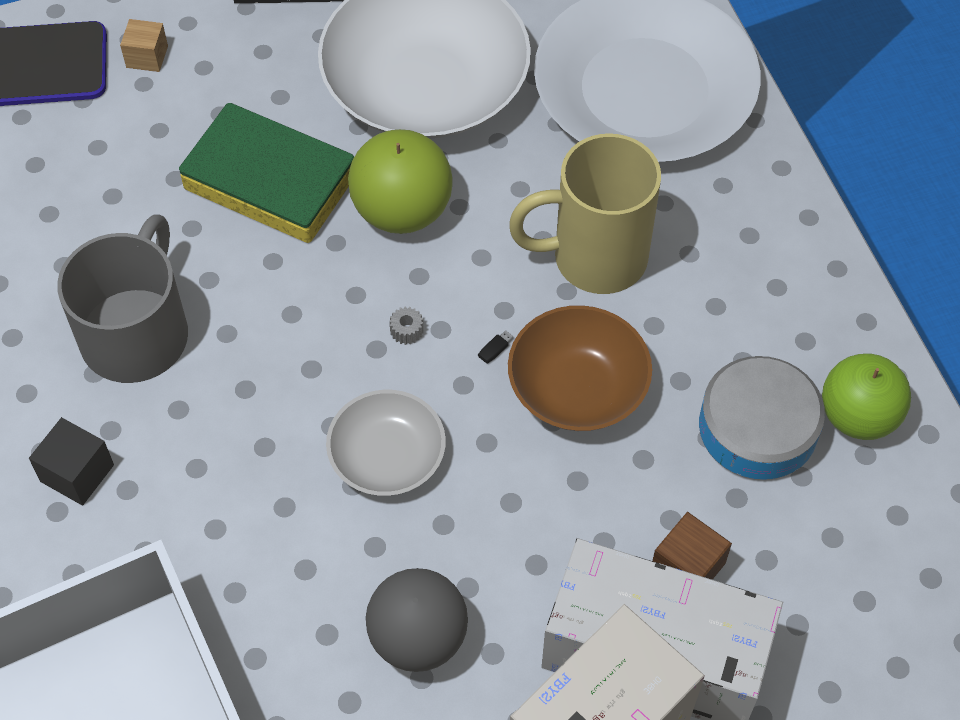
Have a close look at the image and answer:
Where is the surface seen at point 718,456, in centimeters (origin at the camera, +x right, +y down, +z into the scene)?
(16.7, 6.8, 120.4)

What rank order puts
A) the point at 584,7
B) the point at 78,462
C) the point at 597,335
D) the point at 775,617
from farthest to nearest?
1. the point at 584,7
2. the point at 597,335
3. the point at 78,462
4. the point at 775,617

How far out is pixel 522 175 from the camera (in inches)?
52.80

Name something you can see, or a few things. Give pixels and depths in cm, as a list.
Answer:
- sponge (267, 172): 130.9 cm
- ball (416, 619): 108.7 cm

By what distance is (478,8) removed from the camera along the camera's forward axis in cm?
139.6

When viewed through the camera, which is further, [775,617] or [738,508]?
[738,508]

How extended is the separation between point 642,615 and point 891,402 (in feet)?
0.802

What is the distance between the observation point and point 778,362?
1.216 m

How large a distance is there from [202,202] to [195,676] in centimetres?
38.5

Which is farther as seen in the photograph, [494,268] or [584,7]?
[584,7]

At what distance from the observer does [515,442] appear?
4.013 feet

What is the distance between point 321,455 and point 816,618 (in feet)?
1.183

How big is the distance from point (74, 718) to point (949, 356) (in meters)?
1.266

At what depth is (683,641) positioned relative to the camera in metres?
1.075

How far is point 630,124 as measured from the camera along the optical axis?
1361mm

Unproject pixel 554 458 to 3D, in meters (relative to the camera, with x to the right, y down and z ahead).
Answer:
(0.053, 0.070, 1.217)

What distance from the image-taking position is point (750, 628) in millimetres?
1080

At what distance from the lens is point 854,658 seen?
3.748ft
